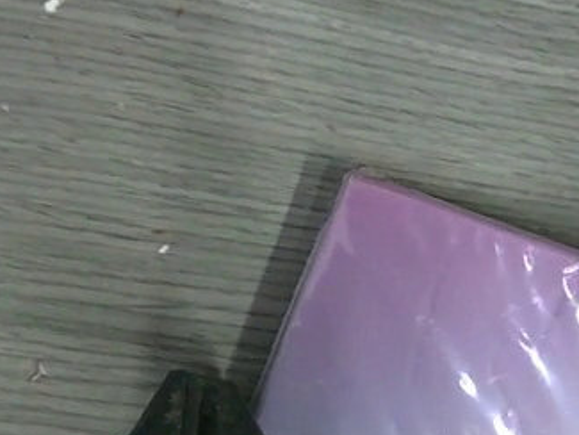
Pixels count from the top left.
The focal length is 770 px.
Q1. what depth is point (407, 234) at
(in inches) Roughly is fine. Spell it out.
A1. six inches

Q2. distance camera point (469, 266)
(in inches) Roughly is fine. Spell it out.
A2. six inches

Q3. How far away does point (310, 241) sit from the point where this was shot, in inches? Roughly is fine. Spell it out.
A3. six inches

Q4. Tell me if point (262, 218) is beyond 10 inches from the camera. (yes/no)
A4. no

